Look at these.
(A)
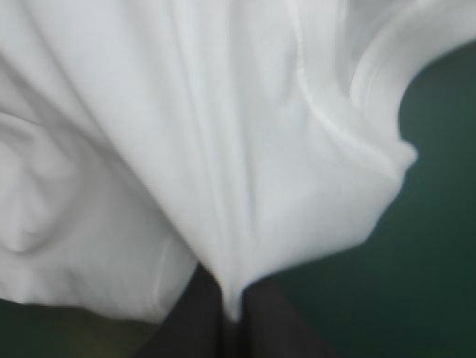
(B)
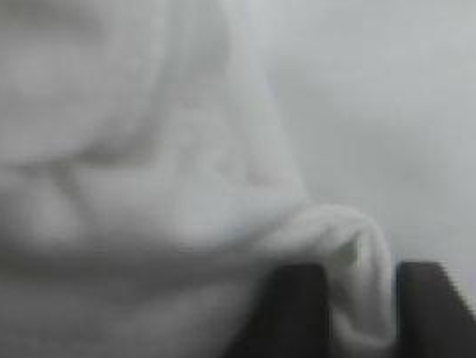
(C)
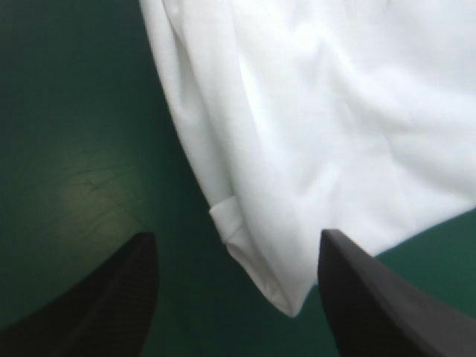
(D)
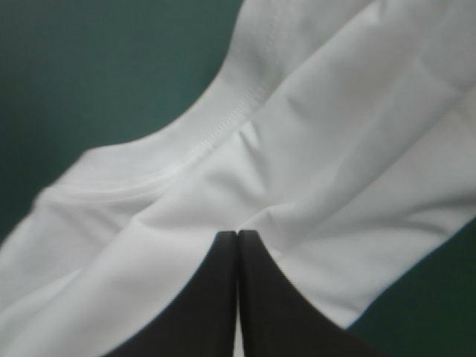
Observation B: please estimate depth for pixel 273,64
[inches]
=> approx. 4.7 inches
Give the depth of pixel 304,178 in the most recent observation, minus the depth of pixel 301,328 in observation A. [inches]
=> 5.0 inches
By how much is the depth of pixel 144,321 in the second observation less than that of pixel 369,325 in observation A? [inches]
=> 4.8 inches
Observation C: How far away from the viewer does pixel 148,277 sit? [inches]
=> approx. 4.3 inches
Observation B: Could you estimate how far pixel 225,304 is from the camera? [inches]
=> approx. 4.3 inches
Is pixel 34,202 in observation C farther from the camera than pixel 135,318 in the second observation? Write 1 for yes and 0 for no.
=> 1
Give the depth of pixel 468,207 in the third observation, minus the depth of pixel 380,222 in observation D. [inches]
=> -1.8 inches
